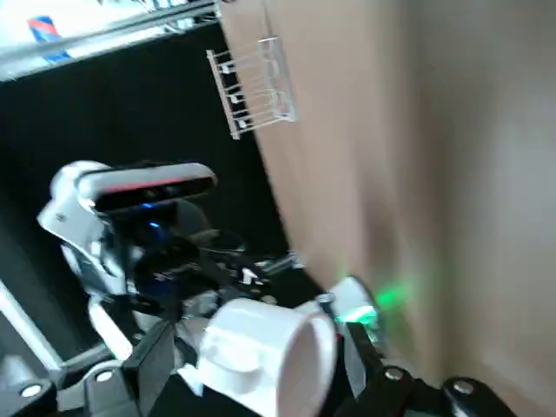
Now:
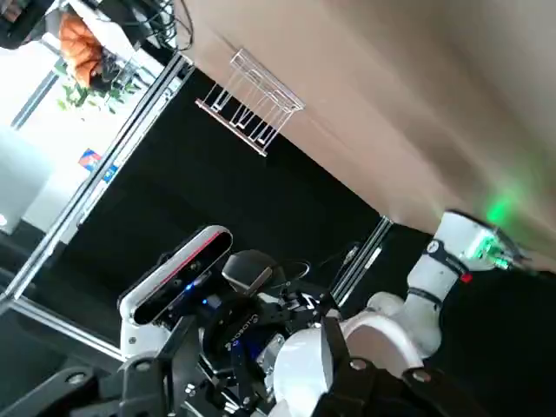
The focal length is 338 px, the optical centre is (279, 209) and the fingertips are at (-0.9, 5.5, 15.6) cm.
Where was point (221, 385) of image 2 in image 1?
[139, 304]
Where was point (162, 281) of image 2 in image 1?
[137, 181]
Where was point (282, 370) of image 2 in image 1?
[226, 327]
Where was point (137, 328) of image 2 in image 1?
[80, 210]
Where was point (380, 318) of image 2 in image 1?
[323, 322]
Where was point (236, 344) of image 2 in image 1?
[171, 279]
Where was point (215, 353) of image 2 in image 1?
[141, 275]
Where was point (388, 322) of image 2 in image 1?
[327, 329]
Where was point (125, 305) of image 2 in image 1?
[90, 183]
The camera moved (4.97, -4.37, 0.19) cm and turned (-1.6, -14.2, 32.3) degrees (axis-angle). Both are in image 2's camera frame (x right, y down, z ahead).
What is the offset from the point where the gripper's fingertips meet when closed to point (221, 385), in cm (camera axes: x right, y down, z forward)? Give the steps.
Same point in image 1: (139, 304)
Lens distortion: small
Corrected for the turn = (139, 304) rotated by (1.6, 14.2, -32.3) degrees = (291, 325)
Disparity in x = 291 − 221 = 70 px
Pixels from centre = 291 − 279 = 12 px
Depth = (focal length × move right − pixels from centre × move ahead) ÷ disparity = (338 × 4.97 − 12 × 0.19) ÷ 70 = (1679.86 − 2.28) ÷ 70 = 1677.58 ÷ 70 = 24.0 cm
Right of the camera = (x − centre x) × depth ÷ focal length = (221 − 279) × 24.0 ÷ 338 = -4.1 cm
Down from the camera = (y − centre y) × depth ÷ focal length = (385 − 209) × 24.0 ÷ 338 = 12.5 cm
Offset = (right, down, depth) − fingertips = (-4.1, 12.5, 24.0) − (-0.9, 5.5, 15.6) = (-3.2, 7.0, 8.4) cm
If I closed now, would that point be between the fingertips? no
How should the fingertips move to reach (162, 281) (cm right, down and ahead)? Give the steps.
Same point in image 1: (137, 181)
Lens distortion: small
Corrected for the turn = (137, 181) rotated by (1.6, 14.2, -32.3) degrees = (228, 227)
Disparity in x = 228 − 162 = 66 px
Pixels from centre = 228 − 279 = -51 px
Depth = (focal length × move right − pixels from centre × move ahead) ÷ disparity = (338 × 4.97 − (-51) × 0.19) ÷ 66 = (1679.86 − (-9.69)) ÷ 66 = 1689.55 ÷ 66 = 25.6 cm
Right of the camera = (x − centre x) × depth ÷ focal length = (162 − 279) × 25.6 ÷ 338 = -8.9 cm
Down from the camera = (y − centre y) × depth ÷ focal length = (281 − 209) × 25.6 ÷ 338 = 5.5 cm
Offset = (right, down, depth) − fingertips = (-8.9, 5.5, 25.6) − (-0.9, 5.5, 15.6) = (-8.0, 0.0, 10.0) cm
If I closed now, would that point be between the fingertips? no
